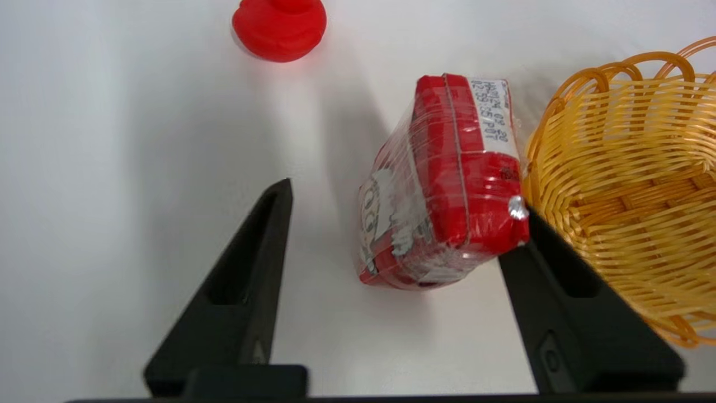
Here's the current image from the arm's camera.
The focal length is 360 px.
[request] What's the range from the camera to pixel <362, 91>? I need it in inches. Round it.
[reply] 8 inches
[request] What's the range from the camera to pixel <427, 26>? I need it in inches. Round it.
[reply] 9 inches
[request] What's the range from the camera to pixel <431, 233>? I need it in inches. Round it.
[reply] 4 inches
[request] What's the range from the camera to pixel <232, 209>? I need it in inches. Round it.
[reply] 7 inches
